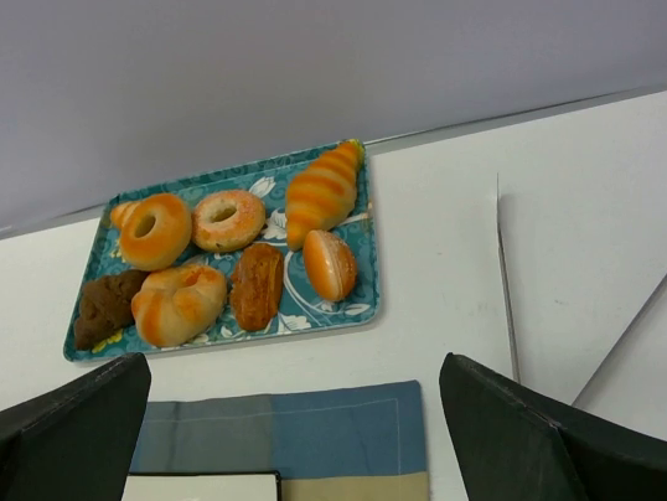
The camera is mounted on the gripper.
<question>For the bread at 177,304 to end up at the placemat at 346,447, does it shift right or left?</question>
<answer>Right.</answer>
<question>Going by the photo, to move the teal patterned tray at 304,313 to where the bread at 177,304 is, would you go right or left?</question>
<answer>Left.</answer>
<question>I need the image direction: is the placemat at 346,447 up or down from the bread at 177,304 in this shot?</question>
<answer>Down.</answer>
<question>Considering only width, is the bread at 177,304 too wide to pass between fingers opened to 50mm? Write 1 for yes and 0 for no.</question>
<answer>1</answer>
